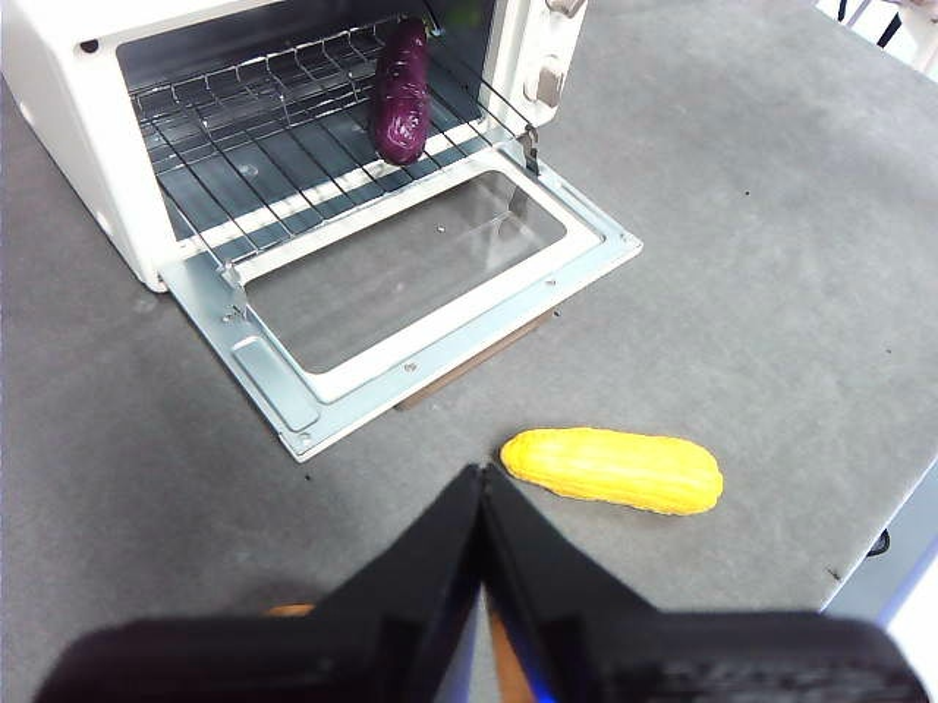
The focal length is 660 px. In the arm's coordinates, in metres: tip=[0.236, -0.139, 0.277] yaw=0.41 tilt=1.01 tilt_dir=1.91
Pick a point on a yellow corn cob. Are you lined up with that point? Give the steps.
Yellow corn cob: at (613, 467)
Spot straight below the gripper: below the image
Gap right in the image ~ 0.104 m
Gap up in the image ~ 0.131 m
Image right, in the arm's axes = (cos(yaw), sin(yaw)) = (cos(0.41), sin(0.41)) = (0.917, 0.399)
Image up, in the arm's axes = (-sin(yaw), cos(yaw)) = (-0.399, 0.917)
Move = gap right * image right + gap up * image up = 0.104 * (0.917, 0.399) + 0.131 * (-0.399, 0.917) = (0.043, 0.162) m
Goal = tip + move = (0.236, -0.139) + (0.043, 0.162) = (0.279, 0.023) m
Length of the move = sqrt(0.043**2 + 0.162**2) = 0.168 m
Lined up (within 0.02 m)? 0.168 >= 0.02, so no
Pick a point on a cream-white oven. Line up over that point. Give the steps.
Cream-white oven: at (59, 87)
Spot straight below the gripper: below the image
Gap right in the image ~ -0.193 m
Gap up in the image ~ 0.243 m
Image right, in the arm's axes = (cos(yaw), sin(yaw)) = (cos(0.41), sin(0.41)) = (0.917, 0.399)
Image up, in the arm's axes = (-sin(yaw), cos(yaw)) = (-0.399, 0.917)
Move = gap right * image right + gap up * image up = -0.193 * (0.917, 0.399) + 0.243 * (-0.399, 0.917) = (-0.274, 0.146) m
Goal = tip + move = (0.236, -0.139) + (-0.274, 0.146) = (-0.038, 0.007) m
Length of the move = sqrt((-0.274)**2 + 0.146**2) = 0.310 m
Lined up before the move (within 0.02 m)? 0.310 >= 0.02, so no
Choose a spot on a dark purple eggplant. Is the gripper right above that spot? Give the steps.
Dark purple eggplant: at (400, 97)
Spot straight below the gripper: below the image
Gap right in the image ~ -0.039 m
Gap up in the image ~ 0.382 m
Image right, in the arm's axes = (cos(yaw), sin(yaw)) = (cos(0.41), sin(0.41)) = (0.917, 0.399)
Image up, in the arm's axes = (-sin(yaw), cos(yaw)) = (-0.399, 0.917)
Move = gap right * image right + gap up * image up = -0.039 * (0.917, 0.399) + 0.382 * (-0.399, 0.917) = (-0.188, 0.335) m
Goal = tip + move = (0.236, -0.139) + (-0.188, 0.335) = (0.048, 0.196) m
Length of the move = sqrt((-0.188)**2 + 0.335**2) = 0.384 m
Lined up (within 0.02 m)? 0.384 >= 0.02, so no
